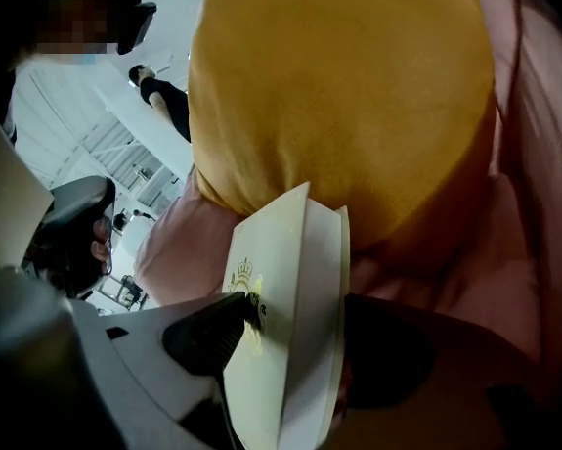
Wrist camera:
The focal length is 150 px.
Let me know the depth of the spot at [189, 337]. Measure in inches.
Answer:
The spot at [189, 337] sits about 1.7 in away.
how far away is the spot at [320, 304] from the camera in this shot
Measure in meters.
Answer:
The camera is 0.071 m from the spot at [320, 304].
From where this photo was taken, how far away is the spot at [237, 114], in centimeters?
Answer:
Around 11.4 cm.
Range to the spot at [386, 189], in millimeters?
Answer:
Approximately 86 mm.
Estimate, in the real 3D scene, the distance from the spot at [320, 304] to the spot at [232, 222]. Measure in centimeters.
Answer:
~21.3 cm
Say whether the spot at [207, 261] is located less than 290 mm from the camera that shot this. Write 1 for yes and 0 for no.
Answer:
1
